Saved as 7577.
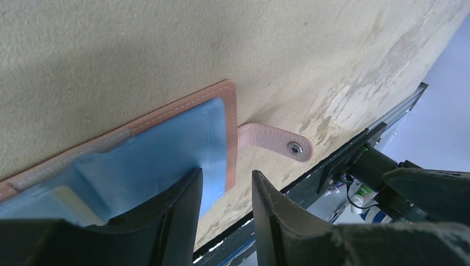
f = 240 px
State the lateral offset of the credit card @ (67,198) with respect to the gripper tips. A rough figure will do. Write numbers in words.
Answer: Sixty-four millimetres left.
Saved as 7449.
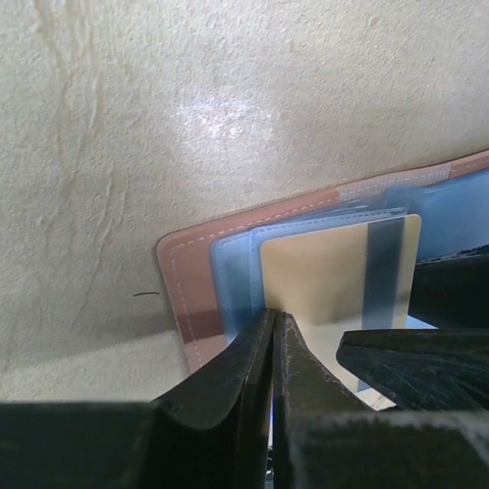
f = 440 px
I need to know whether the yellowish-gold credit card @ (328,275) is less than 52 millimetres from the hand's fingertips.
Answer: Yes.
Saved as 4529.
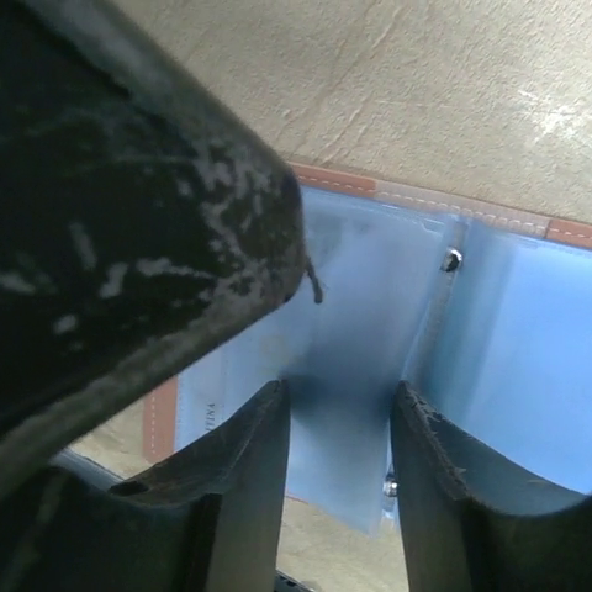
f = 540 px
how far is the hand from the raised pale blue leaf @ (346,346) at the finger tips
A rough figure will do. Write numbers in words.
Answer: Fifteen millimetres.
